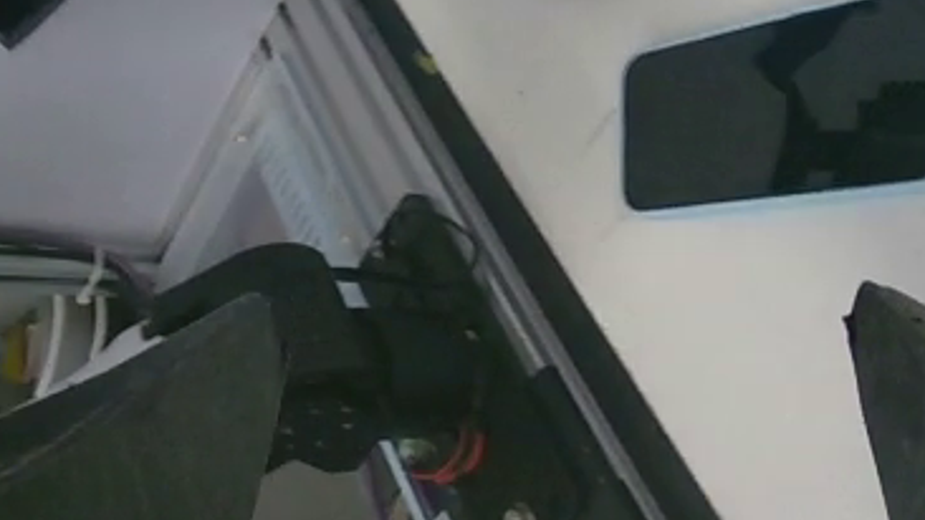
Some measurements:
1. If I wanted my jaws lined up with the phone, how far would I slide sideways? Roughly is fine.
10 cm to the right to line up with the phone.
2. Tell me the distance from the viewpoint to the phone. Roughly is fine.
That's 37 cm.
